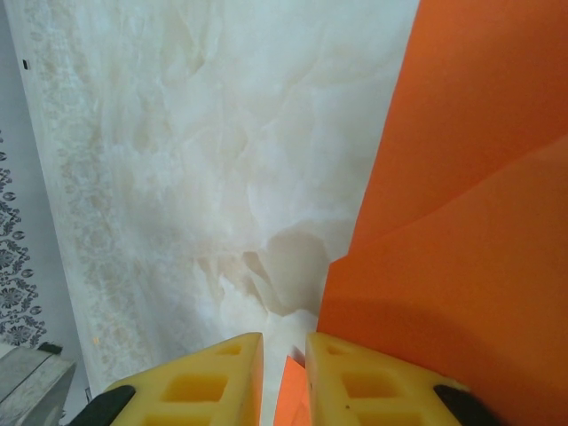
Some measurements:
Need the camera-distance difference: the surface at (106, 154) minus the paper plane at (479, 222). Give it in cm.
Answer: around 16.4 cm
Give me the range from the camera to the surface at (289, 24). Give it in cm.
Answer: around 8.3 cm
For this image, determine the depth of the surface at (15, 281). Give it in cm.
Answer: around 51.0 cm
